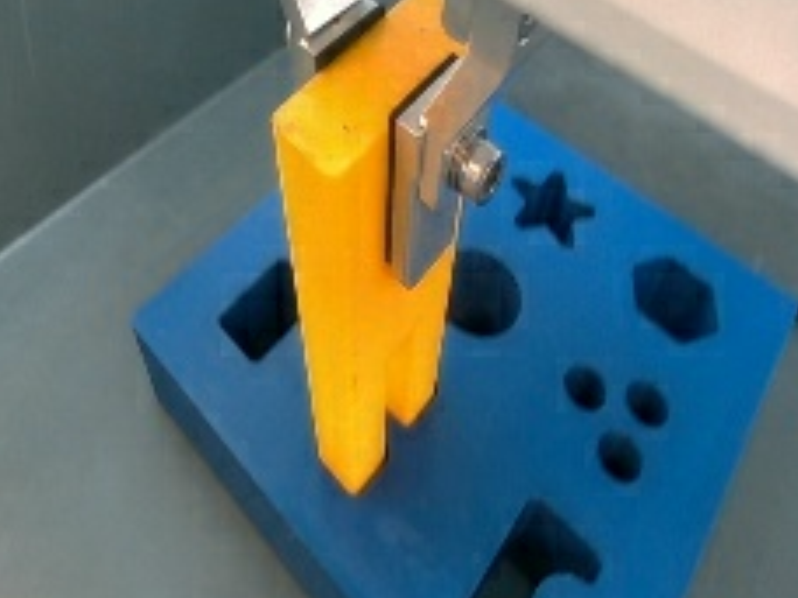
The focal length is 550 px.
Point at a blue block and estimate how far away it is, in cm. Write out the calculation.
Pixel: (516, 568)
Endpoints: (307, 585), (731, 259)
Span in pixels = √((731 − 307)² + (585 − 259)²) = 535 px
Physical span ≈ 24.2 cm
Depth = focal length × physical span ÷ span in pixels = 550 × 24.2 ÷ 535 = 24.9 cm
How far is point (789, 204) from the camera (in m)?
0.32
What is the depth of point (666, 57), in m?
0.07
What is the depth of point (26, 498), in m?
0.26
